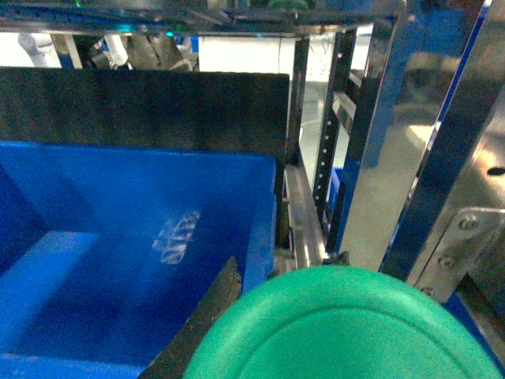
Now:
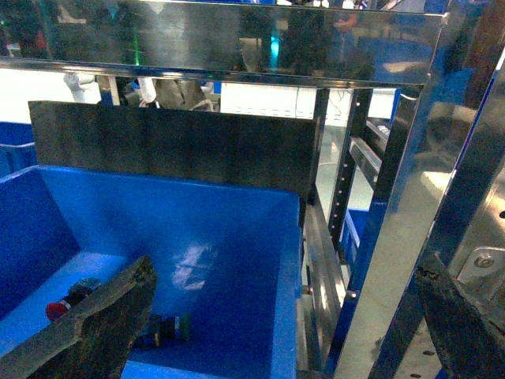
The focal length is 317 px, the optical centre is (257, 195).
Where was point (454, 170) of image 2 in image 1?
[437, 122]
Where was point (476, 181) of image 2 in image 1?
[462, 134]
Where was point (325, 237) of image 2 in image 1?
[308, 199]
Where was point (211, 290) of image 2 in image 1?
[190, 262]
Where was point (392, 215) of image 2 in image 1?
[367, 176]
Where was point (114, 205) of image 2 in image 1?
[78, 180]
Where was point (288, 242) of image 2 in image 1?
[261, 210]
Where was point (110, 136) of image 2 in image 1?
[63, 104]
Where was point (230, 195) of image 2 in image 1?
[202, 162]
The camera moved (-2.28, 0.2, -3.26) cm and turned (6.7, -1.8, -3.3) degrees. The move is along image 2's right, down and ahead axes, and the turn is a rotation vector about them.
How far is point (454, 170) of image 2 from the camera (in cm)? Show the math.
In image 1: (437, 122)
Lens distortion: small
Corrected for the turn = (437, 122) rotated by (-6.7, 1.8, 3.3) degrees = (450, 170)
Shift in x = 450 - 454 = -4 px, too small to triangulate
Depth by eye ≈ 20.7 cm
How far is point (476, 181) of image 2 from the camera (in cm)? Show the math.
In image 1: (462, 134)
Lens distortion: small
Corrected for the turn = (462, 134) rotated by (-6.7, 1.8, 3.3) degrees = (476, 183)
Shift in y = 183 - 181 = 2 px, too small to triangulate
Depth by eye ≈ 25.6 cm
